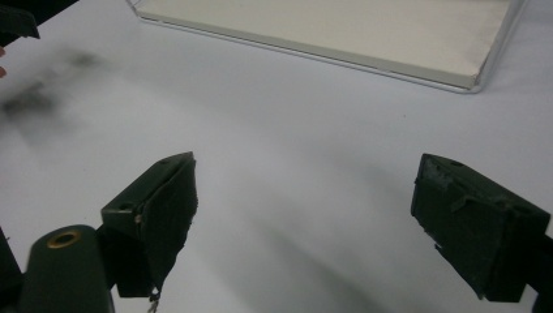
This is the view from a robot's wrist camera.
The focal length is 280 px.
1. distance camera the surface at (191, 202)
I'd say 3.4 inches.
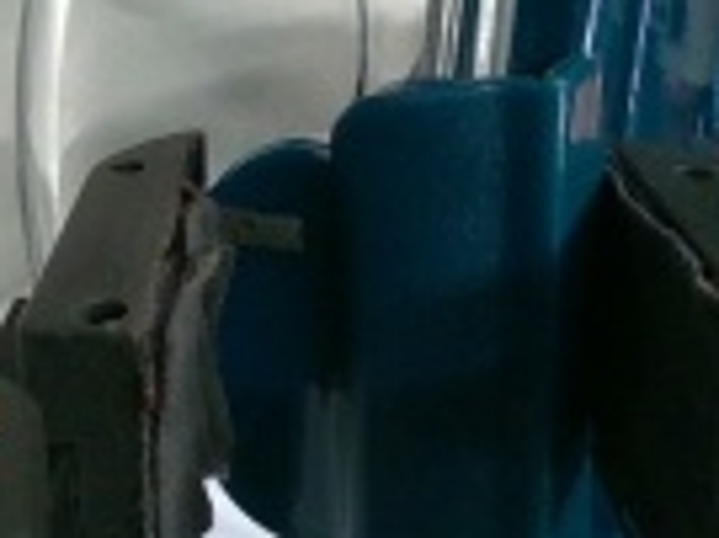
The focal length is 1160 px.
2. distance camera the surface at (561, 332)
I'd say 3.7 inches.
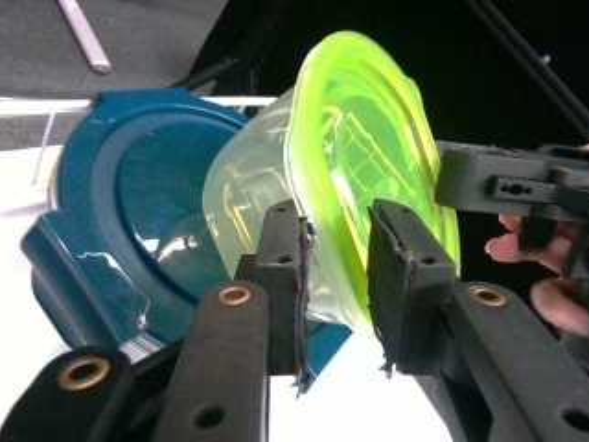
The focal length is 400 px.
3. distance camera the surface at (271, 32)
I'd say 52.2 inches.
